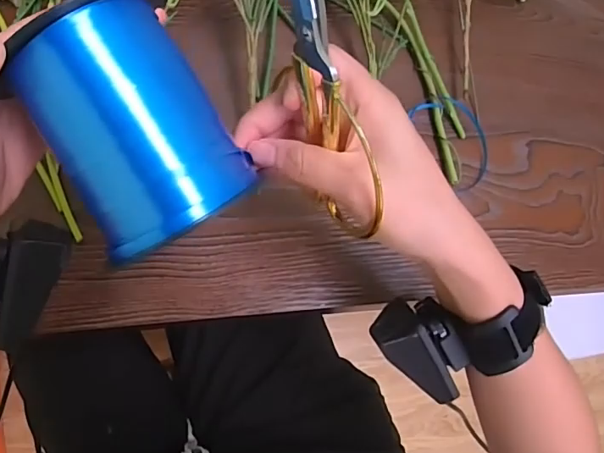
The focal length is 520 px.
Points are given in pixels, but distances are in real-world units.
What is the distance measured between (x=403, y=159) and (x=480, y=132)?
213mm

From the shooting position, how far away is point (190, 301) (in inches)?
13.02

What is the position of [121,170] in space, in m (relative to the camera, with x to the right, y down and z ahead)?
(-0.068, -0.023, 0.194)

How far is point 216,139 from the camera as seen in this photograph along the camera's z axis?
0.690ft

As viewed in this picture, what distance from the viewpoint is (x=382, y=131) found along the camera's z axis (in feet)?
0.74

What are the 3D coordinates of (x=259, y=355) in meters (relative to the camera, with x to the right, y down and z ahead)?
(-0.040, 0.125, 0.496)

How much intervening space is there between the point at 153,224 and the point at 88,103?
55 mm

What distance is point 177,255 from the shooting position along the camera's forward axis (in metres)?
0.34

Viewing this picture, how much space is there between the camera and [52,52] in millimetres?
182

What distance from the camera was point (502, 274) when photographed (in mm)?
252

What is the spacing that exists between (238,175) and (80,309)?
0.17 m

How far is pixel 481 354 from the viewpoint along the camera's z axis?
0.26m

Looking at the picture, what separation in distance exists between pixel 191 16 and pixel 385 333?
287 mm

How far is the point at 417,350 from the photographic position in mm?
278

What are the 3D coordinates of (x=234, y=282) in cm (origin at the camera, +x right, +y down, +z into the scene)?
(-4.4, 3.7, 33.9)

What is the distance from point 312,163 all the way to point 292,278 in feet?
0.42

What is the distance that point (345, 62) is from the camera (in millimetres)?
235
